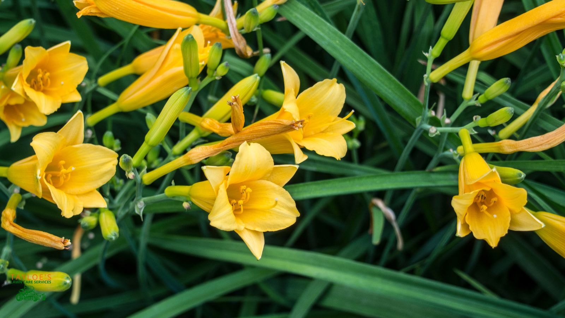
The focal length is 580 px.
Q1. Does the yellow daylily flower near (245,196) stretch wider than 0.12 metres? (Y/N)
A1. N

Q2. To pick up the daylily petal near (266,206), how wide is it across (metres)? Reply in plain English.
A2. About 0.029 metres across.

